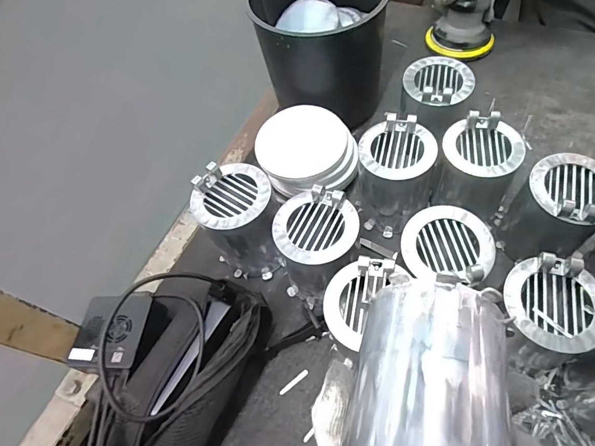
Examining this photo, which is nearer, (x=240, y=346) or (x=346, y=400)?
(x=346, y=400)

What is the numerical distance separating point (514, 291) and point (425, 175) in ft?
0.504

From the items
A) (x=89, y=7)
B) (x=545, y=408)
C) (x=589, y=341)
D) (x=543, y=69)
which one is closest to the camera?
(x=589, y=341)

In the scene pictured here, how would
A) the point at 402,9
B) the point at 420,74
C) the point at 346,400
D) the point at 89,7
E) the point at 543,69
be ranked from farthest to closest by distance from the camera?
1. the point at 89,7
2. the point at 402,9
3. the point at 543,69
4. the point at 420,74
5. the point at 346,400

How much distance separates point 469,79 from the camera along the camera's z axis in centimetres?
46.8

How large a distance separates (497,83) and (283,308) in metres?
0.499

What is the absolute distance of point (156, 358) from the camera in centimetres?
40.3

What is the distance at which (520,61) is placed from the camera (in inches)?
24.63

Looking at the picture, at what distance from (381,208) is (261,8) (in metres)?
0.329

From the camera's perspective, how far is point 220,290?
1.403ft

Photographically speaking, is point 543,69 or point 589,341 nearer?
point 589,341

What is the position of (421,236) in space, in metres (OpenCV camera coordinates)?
(0.122, 0.014, 0.367)

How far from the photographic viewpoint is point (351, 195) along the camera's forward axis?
0.545m

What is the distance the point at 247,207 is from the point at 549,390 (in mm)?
371

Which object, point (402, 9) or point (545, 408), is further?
point (402, 9)

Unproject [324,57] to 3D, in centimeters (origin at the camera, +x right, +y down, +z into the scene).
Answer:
(3.7, -21.0, 49.6)

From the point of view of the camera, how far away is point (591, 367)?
0.351m

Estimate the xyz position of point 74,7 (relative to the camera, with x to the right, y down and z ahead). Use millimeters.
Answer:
(-462, -451, 876)

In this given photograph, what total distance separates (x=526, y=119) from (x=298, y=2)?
0.382 meters

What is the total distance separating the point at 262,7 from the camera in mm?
554

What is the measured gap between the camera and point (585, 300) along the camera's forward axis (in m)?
0.312

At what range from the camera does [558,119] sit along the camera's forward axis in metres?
0.551

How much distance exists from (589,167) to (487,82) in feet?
0.960
